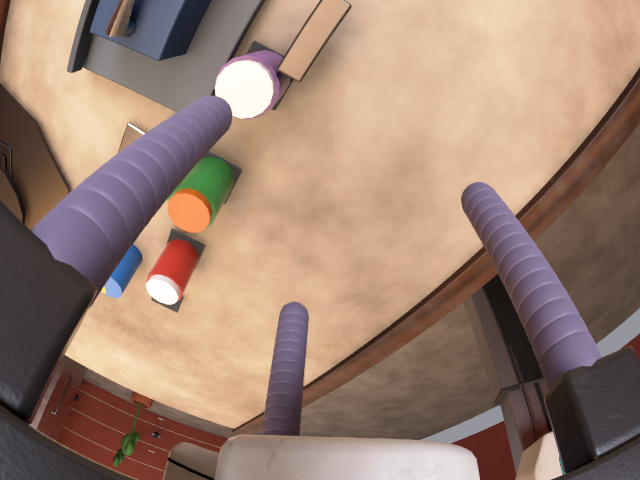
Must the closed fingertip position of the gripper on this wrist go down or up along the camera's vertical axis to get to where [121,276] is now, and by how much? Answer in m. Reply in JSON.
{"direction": "down", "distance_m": 0.055}

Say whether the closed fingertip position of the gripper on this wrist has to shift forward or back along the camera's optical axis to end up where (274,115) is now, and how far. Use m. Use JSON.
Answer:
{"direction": "forward", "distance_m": 0.110}

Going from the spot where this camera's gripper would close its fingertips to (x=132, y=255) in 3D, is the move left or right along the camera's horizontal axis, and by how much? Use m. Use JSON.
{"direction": "left", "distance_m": 0.239}

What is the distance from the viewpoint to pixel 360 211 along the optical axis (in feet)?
1.006

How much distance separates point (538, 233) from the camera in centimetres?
29.8

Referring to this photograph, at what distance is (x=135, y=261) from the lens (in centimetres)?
34.4

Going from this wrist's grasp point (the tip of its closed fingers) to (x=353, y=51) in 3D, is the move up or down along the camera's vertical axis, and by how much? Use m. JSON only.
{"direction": "up", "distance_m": 0.137}

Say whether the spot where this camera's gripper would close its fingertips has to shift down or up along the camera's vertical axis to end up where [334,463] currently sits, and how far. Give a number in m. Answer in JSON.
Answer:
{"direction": "down", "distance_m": 0.040}

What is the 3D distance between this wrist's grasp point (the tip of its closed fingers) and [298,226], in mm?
183

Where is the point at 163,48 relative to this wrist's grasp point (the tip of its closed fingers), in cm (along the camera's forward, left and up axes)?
(1.9, 10.8, 11.4)

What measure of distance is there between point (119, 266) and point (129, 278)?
0.86 inches

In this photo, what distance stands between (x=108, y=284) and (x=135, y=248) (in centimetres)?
6.0

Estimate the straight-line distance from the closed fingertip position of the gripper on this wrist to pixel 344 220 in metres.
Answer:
0.175

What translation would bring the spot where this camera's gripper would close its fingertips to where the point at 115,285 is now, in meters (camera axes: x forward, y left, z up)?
(0.168, 0.245, -0.065)

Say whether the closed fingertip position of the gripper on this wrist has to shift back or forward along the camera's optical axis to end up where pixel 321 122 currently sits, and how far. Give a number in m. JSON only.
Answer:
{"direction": "forward", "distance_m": 0.113}

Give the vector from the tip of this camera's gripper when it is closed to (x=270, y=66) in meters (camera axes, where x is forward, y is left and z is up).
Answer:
(0.031, 0.036, 0.096)

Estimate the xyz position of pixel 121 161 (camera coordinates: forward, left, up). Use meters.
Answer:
(0.054, 0.041, 0.016)

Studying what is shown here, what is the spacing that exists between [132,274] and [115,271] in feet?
0.100

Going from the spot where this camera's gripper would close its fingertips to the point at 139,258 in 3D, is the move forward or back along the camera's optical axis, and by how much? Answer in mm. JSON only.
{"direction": "forward", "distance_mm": 212}

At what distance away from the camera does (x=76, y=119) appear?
0.245 meters
